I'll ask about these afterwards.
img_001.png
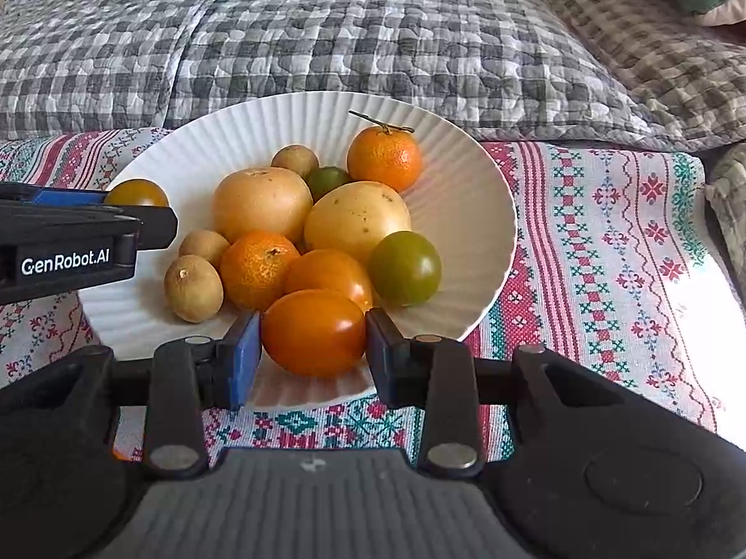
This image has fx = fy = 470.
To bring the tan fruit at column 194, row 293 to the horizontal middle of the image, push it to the right.
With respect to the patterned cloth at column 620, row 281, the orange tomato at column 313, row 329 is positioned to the left in the frame.
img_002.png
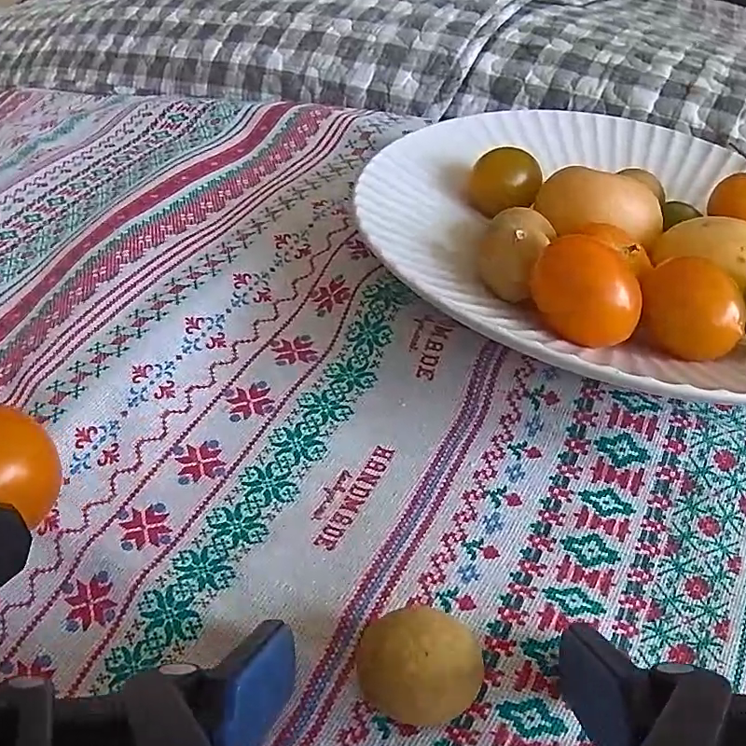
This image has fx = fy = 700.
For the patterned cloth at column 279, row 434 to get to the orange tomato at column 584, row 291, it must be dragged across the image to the right.
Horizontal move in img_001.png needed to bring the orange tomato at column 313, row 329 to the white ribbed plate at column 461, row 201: right.
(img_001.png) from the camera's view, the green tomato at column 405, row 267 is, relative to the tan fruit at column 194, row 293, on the right.
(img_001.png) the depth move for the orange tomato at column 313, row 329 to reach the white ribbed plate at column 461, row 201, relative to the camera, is farther
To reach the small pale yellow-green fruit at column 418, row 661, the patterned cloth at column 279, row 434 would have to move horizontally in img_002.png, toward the right.
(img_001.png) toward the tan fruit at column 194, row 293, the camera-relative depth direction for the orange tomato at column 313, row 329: farther
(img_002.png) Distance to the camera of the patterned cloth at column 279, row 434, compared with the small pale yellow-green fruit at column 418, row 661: farther.
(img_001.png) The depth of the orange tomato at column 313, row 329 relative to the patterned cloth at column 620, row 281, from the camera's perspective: closer.
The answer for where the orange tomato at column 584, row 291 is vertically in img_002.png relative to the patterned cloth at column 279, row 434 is up.
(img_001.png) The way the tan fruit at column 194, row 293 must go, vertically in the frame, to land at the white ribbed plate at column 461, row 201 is up.
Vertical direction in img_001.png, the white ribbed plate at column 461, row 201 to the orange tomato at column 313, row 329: down.
